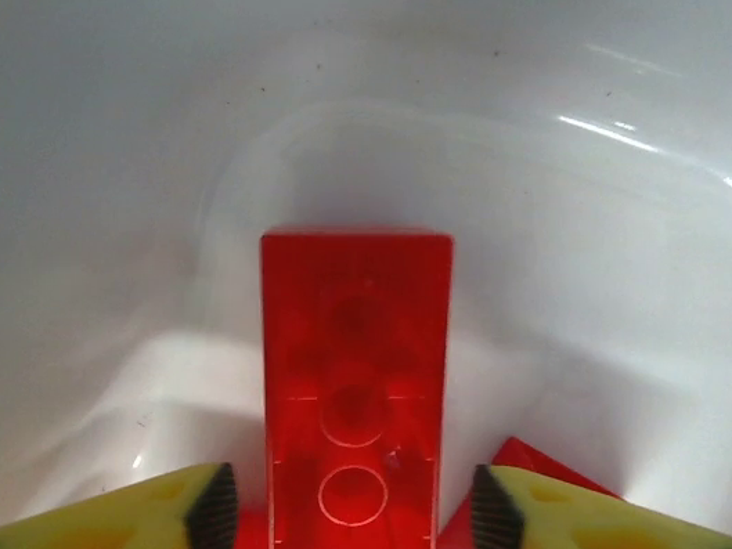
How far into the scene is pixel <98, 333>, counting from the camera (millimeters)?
approx. 118 mm
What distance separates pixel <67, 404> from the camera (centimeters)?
approx. 12.1 cm
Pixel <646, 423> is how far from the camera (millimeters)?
approx. 119 mm
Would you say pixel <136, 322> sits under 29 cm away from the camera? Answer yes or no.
yes
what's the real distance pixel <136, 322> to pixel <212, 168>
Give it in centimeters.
approx. 3.9 cm
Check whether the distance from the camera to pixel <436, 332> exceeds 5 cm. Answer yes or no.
yes
